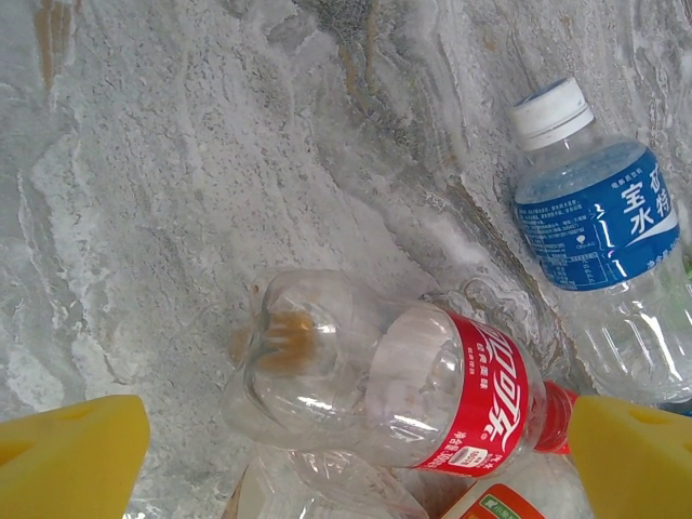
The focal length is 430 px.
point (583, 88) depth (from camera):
24.9 cm
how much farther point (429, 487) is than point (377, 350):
6.9 cm
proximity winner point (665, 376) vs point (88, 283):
Point (88, 283)
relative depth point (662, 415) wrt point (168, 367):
-8.1 cm
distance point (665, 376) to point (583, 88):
16.6 cm
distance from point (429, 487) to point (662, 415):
15.3 cm
